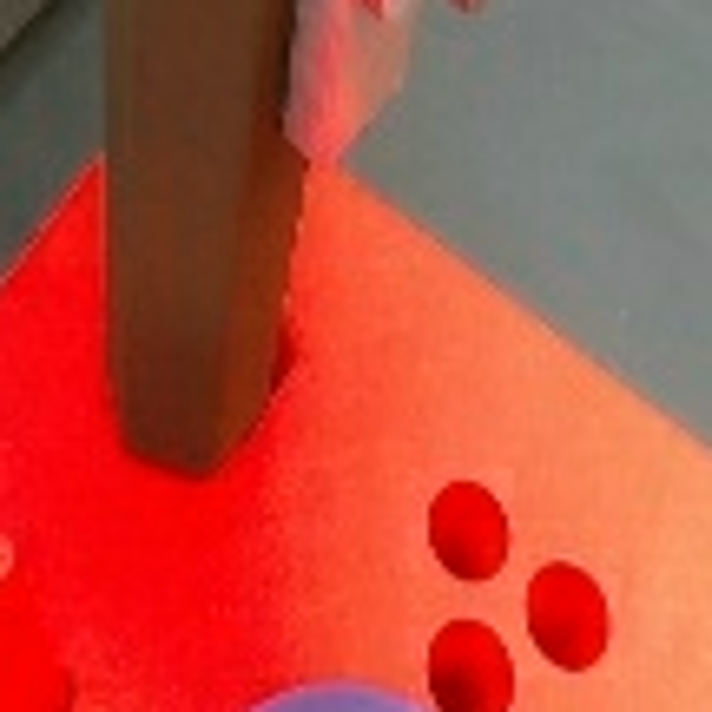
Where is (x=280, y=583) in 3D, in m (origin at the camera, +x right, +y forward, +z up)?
(-0.015, 0.203, -0.032)

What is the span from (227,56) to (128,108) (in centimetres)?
2.0

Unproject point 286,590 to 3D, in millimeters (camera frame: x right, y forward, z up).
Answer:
(-14, 202, -33)

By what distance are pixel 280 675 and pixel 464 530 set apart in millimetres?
48

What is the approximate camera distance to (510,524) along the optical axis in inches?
8.38

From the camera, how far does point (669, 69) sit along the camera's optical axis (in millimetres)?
316

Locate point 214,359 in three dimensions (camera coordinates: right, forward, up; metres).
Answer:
(-0.024, 0.176, 0.000)

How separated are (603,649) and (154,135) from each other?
116 mm

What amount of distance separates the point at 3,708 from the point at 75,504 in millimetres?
46

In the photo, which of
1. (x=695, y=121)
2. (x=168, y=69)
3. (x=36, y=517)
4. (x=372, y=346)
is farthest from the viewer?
(x=695, y=121)

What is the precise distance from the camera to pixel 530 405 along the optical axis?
0.222 metres

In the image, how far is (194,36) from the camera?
131 millimetres

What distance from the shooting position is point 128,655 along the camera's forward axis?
190 mm

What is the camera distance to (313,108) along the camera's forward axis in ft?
0.444

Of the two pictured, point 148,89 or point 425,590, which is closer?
point 148,89

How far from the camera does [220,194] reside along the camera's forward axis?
0.149m

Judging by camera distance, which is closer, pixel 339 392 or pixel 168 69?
pixel 168 69

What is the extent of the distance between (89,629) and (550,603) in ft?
0.298

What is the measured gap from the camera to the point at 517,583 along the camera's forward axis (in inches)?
8.18

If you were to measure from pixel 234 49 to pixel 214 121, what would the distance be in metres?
0.012

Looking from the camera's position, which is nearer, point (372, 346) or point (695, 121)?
point (372, 346)

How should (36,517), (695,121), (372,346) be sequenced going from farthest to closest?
(695,121)
(372,346)
(36,517)

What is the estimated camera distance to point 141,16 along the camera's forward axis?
13.2 centimetres
